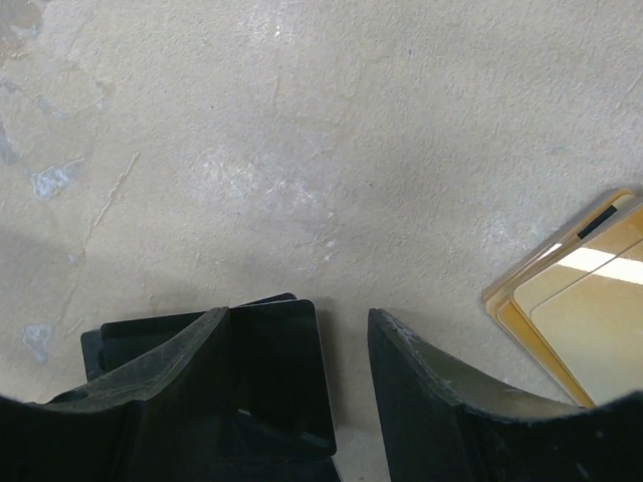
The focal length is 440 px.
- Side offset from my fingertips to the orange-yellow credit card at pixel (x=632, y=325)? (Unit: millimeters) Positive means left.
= -93
